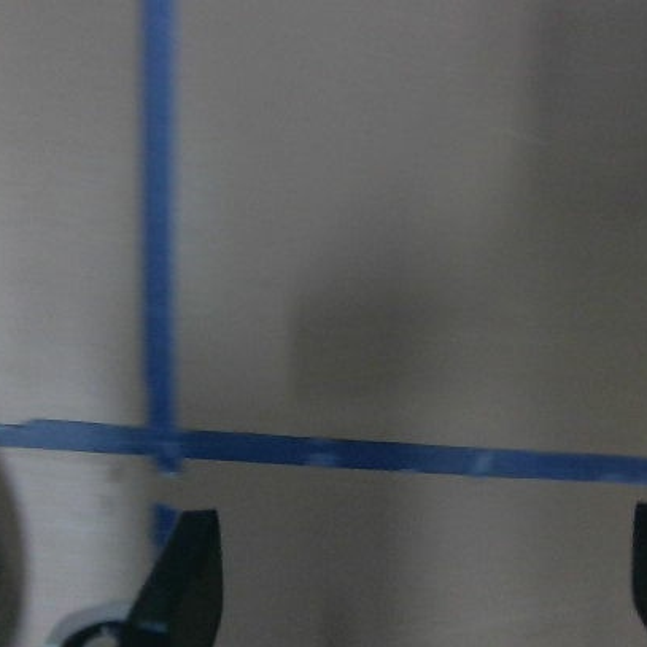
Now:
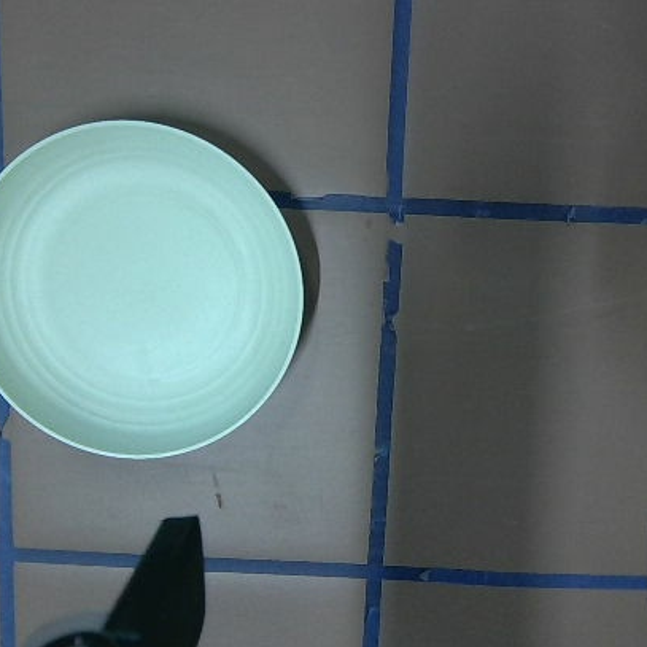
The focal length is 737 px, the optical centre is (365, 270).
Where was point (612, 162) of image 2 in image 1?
[557, 378]
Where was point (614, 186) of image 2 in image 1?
[559, 419]
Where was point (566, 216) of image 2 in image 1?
[475, 468]
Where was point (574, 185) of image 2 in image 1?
[490, 414]
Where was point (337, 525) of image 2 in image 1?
out of view
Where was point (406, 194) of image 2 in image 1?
[185, 424]
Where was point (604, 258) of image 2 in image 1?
[538, 538]
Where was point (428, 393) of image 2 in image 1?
out of view
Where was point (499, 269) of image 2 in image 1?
[355, 555]
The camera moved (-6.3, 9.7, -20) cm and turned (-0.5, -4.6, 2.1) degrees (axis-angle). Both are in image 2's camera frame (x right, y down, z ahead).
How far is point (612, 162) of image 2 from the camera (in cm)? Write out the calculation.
Same point in image 1: (557, 378)
Lens distortion: small
Corrected for the turn = (557, 378) rotated by (0.5, 4.6, -2.1) degrees = (625, 366)
Shift in y = 366 − 162 = 204 px
Pixels from centre = 366 − 270 = 96 px
Depth = (focal length × move down − pixels from centre × move ahead) ÷ shift = (737 × 9.7 − 96 × (-20)) ÷ 204 = (7148.9 − (-1920)) ÷ 204 = 9068.9 ÷ 204 = 44.5 cm
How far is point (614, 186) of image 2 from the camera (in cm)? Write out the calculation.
Same point in image 1: (559, 419)
Lens distortion: small
Corrected for the turn = (559, 419) rotated by (0.5, 4.6, -2.1) degrees = (629, 408)
Shift in y = 408 − 186 = 222 px
Pixels from centre = 408 − 270 = 138 px
Depth = (focal length × move down − pixels from centre × move ahead) ÷ shift = (737 × 9.7 − 138 × (-20)) ÷ 222 = (7148.9 − (-2760)) ÷ 222 = 9908.9 ÷ 222 = 44.6 cm
